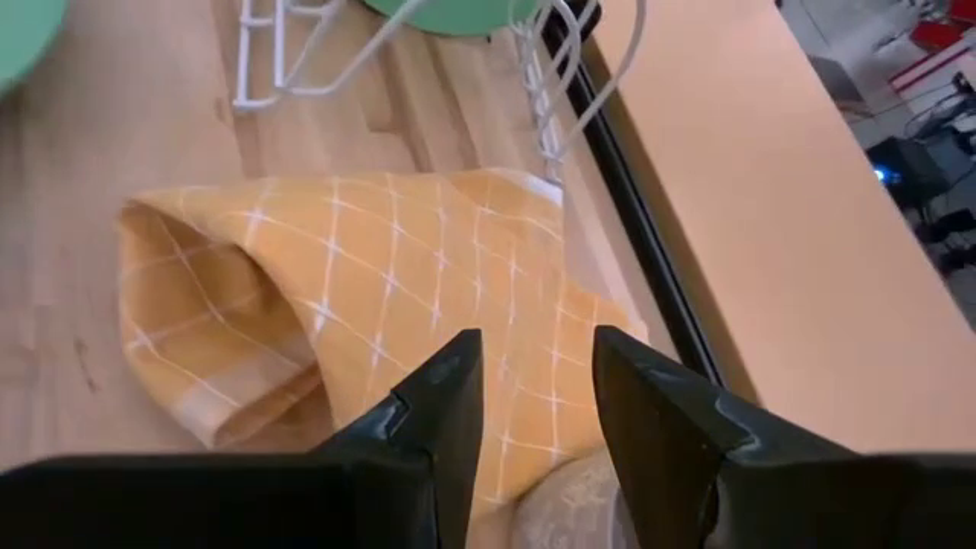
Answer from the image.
How far ahead of your fingertips is the yellow cloth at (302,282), counting only the way the gripper faces?
approximately 3.5 inches
Compared with the jaws, is the yellow cloth on the left or the right?
left
